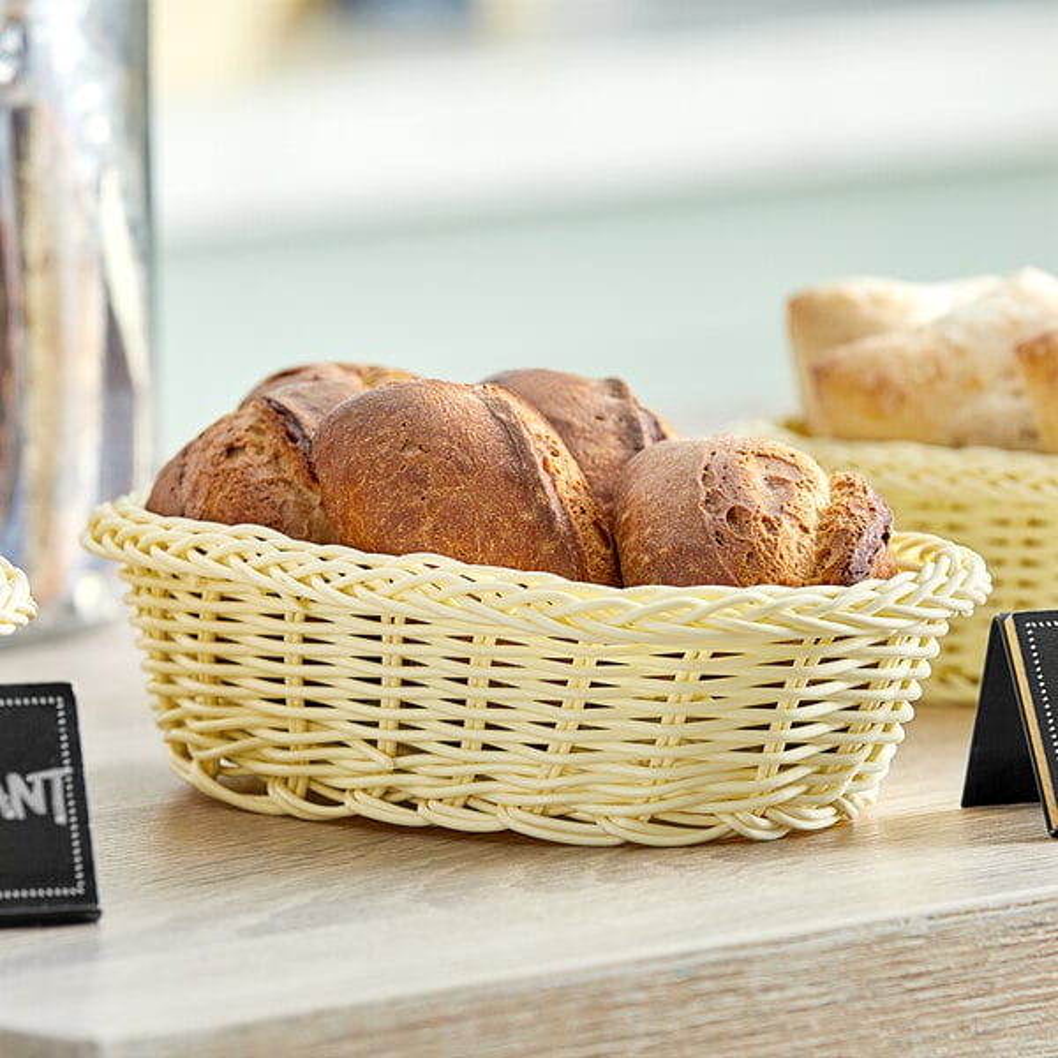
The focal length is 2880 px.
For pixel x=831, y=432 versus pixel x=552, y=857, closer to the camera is pixel x=552, y=857.
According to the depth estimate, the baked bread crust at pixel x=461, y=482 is 0.753 m from the camera.
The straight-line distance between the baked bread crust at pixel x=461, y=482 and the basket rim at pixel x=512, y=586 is 0.041 m.
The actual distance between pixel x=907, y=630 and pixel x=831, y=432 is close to 0.242 m.
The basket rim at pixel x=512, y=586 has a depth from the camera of 0.726 m.
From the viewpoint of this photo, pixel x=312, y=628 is 0.752 m away.
